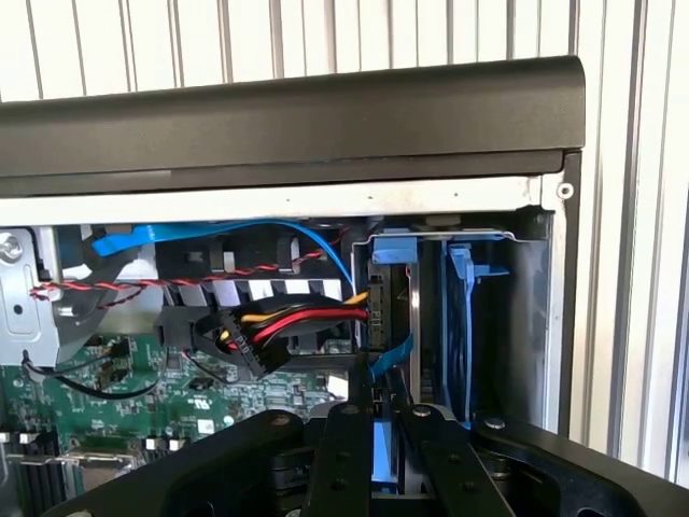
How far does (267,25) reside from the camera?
305mm

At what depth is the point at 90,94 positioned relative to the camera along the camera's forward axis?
0.33 meters

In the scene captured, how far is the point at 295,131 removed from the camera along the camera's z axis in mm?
140

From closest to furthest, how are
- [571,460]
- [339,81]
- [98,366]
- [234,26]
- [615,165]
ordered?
[571,460]
[339,81]
[615,165]
[234,26]
[98,366]

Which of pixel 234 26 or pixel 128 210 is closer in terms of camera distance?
pixel 128 210

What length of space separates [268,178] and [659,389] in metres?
0.32

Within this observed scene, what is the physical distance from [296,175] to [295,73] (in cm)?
19.7

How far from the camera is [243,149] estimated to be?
14.4 centimetres

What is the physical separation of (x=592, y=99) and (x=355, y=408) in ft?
0.90

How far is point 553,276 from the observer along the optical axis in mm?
137

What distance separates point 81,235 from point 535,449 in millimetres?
197

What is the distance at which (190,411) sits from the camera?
1.103ft

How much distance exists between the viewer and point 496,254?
188 millimetres

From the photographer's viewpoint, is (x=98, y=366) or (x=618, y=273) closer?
(x=618, y=273)

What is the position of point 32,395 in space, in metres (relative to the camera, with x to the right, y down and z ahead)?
(-0.267, 0.114, 0.359)

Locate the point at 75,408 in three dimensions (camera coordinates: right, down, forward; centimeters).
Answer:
(-22.7, 12.3, 35.4)

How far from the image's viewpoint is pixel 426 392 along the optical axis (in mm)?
187

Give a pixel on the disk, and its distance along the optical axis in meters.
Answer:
[393, 312], 0.162 meters
